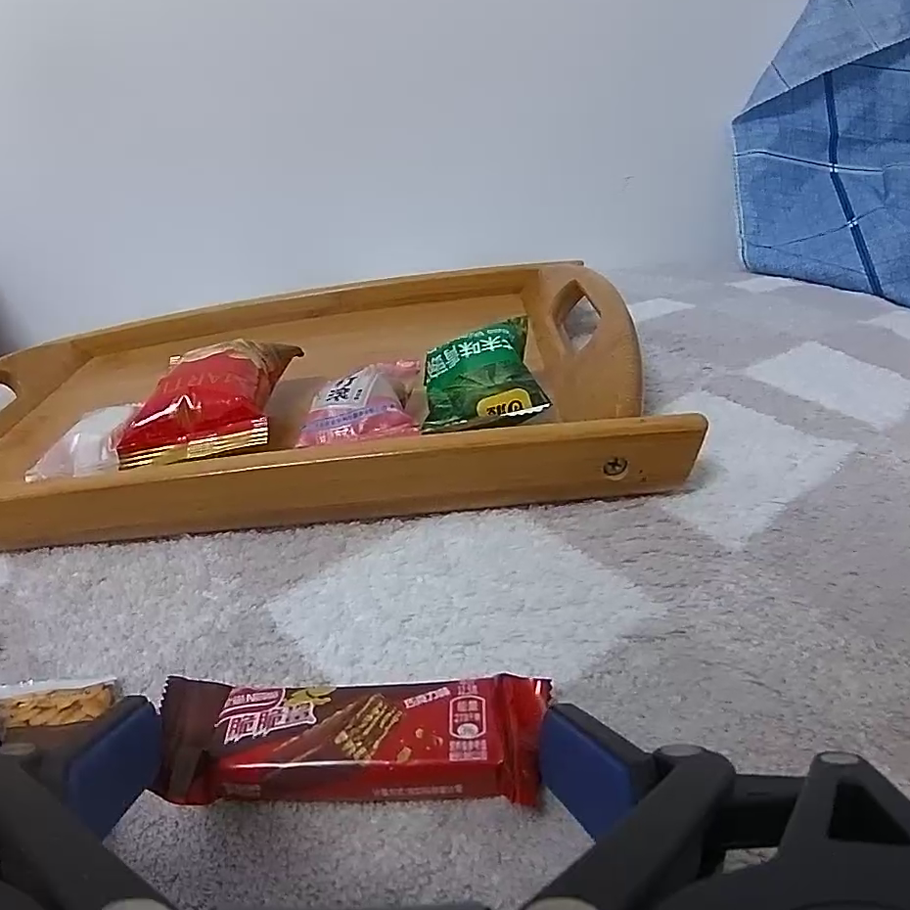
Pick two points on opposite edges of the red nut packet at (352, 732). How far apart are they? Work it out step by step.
True span ~ 2.4 cm
Endpoints: (352, 686), (352, 799)
Span in pixels = 799 - 686 = 113 px
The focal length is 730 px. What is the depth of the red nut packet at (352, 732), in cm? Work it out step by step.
Depth = focal length * true span / span in pixels = 730 * 2.4 / 113 = 15.5 cm
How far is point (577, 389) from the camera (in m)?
0.269
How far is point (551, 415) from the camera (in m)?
0.245
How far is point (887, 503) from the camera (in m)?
0.208
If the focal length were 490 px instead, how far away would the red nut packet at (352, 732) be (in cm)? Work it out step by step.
Depth = focal length * true span / span in pixels = 490 * 2.4 / 113 = 10.4 cm
